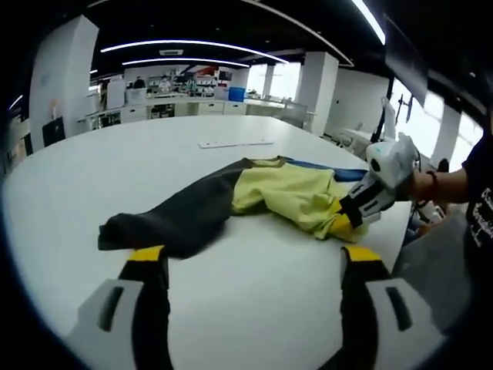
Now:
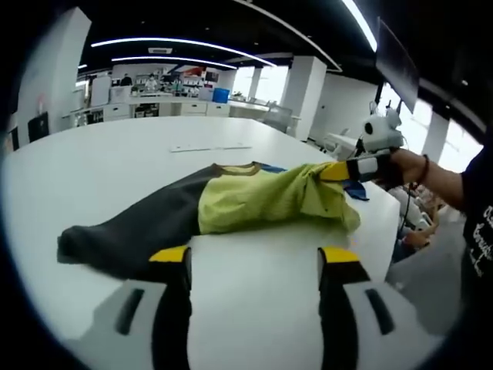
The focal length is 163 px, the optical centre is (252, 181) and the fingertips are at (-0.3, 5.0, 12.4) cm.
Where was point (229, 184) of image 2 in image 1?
[260, 175]
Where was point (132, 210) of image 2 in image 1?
[176, 197]
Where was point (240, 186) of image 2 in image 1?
[269, 177]
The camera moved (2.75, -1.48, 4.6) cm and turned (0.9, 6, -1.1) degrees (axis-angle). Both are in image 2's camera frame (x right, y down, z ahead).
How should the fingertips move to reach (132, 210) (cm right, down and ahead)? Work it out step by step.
Same point in image 1: (176, 197)
Lens distortion: too large to triangulate
Estimated depth: about 21.4 cm
Right of the camera: about -20.1 cm
Down from the camera: about 4.8 cm
From the fingertips = (right, down, depth) - fingertips = (-20.1, 4.8, 21.4) - (-0.3, 5.0, 12.4) = (-19.8, -0.2, 9.0) cm
Between the fingers? no
